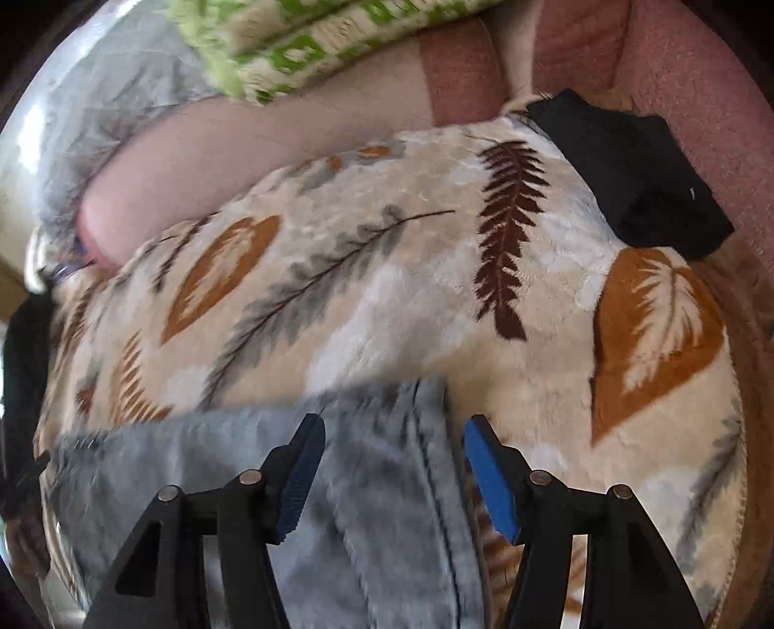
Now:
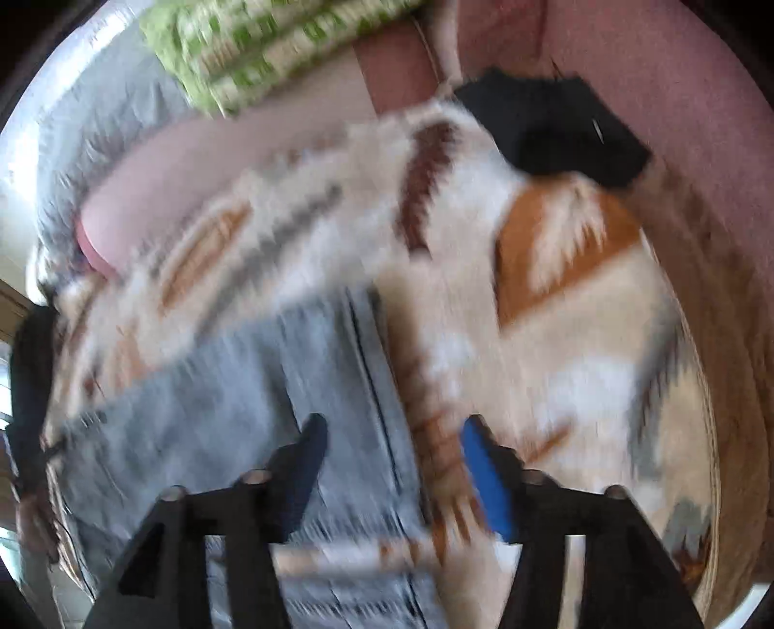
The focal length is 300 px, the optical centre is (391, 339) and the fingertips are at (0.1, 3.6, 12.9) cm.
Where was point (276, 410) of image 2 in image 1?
[323, 537]
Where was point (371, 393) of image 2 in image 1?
[436, 518]
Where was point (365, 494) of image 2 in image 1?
[422, 612]
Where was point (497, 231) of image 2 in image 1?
[597, 309]
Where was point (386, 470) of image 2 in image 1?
[450, 592]
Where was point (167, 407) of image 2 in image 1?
[175, 466]
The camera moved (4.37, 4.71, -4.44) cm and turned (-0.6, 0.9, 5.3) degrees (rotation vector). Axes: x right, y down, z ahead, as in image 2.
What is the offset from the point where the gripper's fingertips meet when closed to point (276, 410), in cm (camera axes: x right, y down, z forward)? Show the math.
Same point in image 1: (323, 537)
Lens distortion: too large to triangulate
Estimated depth ≈ 17.7 cm
Right of the camera ≈ -7.3 cm
Down from the camera ≈ 4.5 cm
Offset = (right, down, depth) − fingertips = (-7.3, 4.5, 17.7) − (0.1, 3.6, 12.9) = (-7.4, 0.9, 4.8) cm
Would closing now pinch that exact spot? no
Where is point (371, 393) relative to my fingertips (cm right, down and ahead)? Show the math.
Same point in image 1: (436, 518)
Lens distortion: too large to triangulate
Estimated depth ≈ 16.9 cm
Right of the camera = (x − centre x) × depth / focal length = (371 − 391) × 16.9 / 300 = -1.1 cm
Down from the camera = (y − centre y) × depth / focal length = (393 − 339) × 16.9 / 300 = 3.0 cm
Offset = (right, down, depth) − fingertips = (-1.1, 3.0, 16.9) − (0.1, 3.6, 12.9) = (-1.2, -0.6, 4.0) cm
Would closing now pinch that exact spot? no
